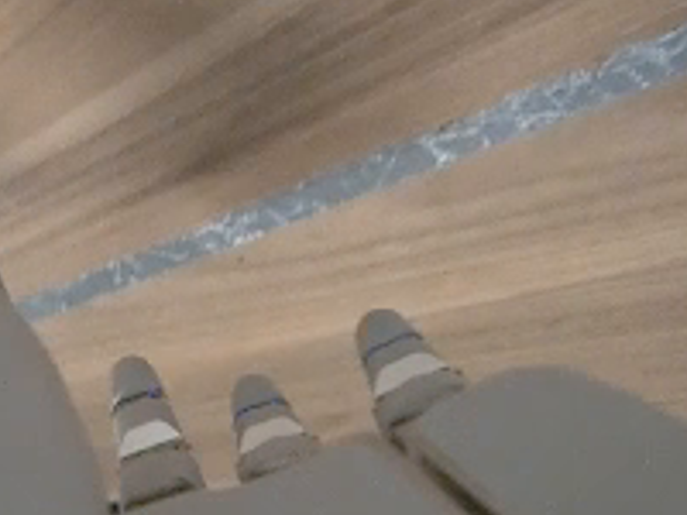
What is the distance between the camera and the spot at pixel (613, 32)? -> Approx. 262 mm
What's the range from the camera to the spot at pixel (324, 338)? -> Approx. 402 mm
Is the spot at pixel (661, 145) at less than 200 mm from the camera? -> No
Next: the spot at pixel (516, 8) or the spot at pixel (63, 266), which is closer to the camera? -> The spot at pixel (516, 8)
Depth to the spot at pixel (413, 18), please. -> Approx. 256 mm
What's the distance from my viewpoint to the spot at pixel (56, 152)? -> Approx. 295 mm
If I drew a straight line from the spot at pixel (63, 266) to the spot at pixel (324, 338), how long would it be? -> Approx. 135 mm
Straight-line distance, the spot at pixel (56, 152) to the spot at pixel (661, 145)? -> Approx. 208 mm
